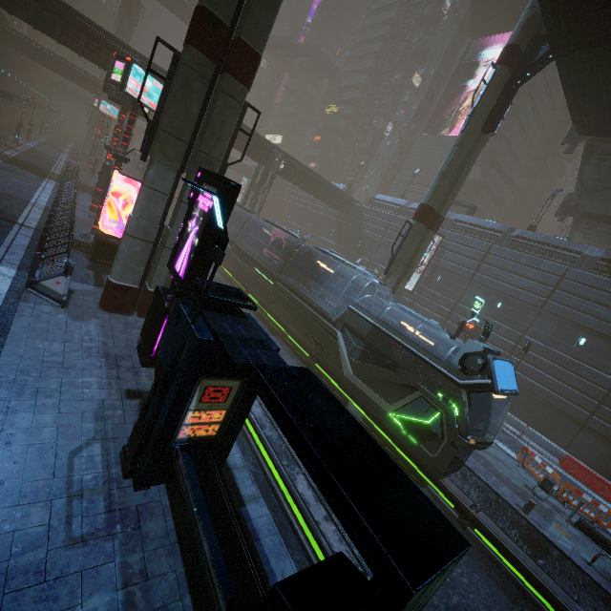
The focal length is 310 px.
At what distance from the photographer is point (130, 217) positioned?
10.4m

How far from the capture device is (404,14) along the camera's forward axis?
57.3 m

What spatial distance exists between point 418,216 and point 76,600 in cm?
1971

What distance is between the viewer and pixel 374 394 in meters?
13.7

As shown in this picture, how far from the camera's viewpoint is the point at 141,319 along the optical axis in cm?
1184

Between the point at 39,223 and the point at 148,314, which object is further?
the point at 39,223

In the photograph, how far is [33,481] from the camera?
5.21m

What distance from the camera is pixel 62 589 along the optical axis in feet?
13.7

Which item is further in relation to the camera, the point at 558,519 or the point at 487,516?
the point at 558,519

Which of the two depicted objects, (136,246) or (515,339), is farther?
(515,339)

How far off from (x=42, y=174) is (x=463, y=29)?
213ft

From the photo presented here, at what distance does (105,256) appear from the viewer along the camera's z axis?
14883 millimetres

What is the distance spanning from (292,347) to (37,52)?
54.7 metres

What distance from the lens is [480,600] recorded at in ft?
27.5

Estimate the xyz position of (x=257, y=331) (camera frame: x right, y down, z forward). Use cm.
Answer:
(-98, 53, 622)

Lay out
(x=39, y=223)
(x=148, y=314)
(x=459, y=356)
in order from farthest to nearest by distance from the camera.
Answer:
(x=39, y=223) > (x=459, y=356) > (x=148, y=314)

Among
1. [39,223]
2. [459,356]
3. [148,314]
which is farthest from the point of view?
[39,223]

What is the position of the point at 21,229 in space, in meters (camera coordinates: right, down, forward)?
(-13.47, -3.60, 14.48)

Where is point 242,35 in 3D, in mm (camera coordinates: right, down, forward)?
(-1985, -8559, 9695)

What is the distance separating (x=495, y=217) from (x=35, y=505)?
58.4 m

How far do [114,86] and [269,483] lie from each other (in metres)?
25.1

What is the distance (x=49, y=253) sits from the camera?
12594 mm

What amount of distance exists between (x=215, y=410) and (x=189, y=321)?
2.00 metres
